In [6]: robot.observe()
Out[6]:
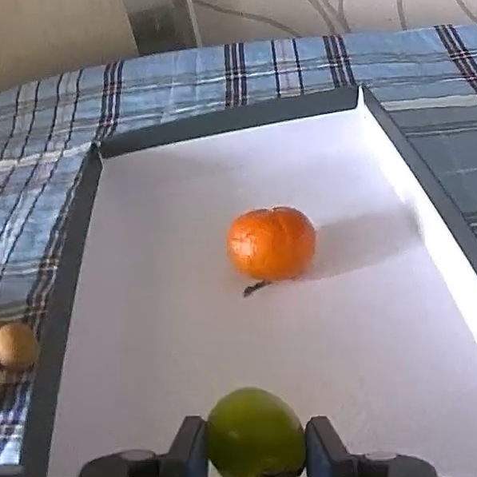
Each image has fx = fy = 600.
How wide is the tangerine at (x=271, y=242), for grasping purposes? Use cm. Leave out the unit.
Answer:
4.1
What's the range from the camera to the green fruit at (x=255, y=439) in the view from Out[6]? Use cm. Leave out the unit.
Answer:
13.2
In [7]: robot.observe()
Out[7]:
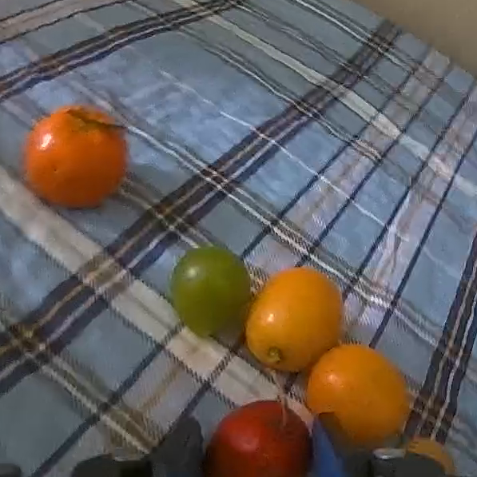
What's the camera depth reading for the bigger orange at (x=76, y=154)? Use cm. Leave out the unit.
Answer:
20.0
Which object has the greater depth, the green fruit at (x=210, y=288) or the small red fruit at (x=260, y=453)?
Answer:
green fruit
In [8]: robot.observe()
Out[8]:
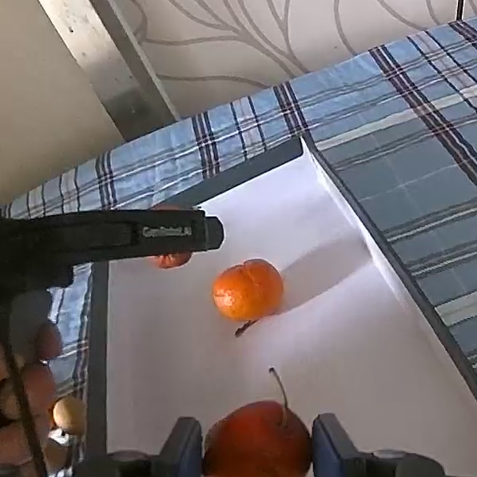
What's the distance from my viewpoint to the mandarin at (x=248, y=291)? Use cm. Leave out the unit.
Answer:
33.4
